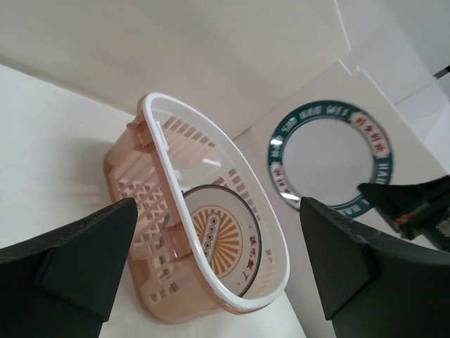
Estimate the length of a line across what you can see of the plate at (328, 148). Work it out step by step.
Physical size: about 19.4 cm
Edge pixels: (269, 148), (393, 166)
Apparent size = sqrt((393 - 269)^2 + (166 - 148)^2) = 125 px
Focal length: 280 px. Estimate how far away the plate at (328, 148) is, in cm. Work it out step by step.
Distance = focal length * physical size / apparent size = 280 * 19.4 / 125 = 43.5 cm
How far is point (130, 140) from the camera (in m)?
0.43
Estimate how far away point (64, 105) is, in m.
0.53
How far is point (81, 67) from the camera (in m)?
0.55
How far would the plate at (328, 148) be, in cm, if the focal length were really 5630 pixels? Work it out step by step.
Distance = focal length * physical size / apparent size = 5630 * 19.4 / 125 = 873.8 cm
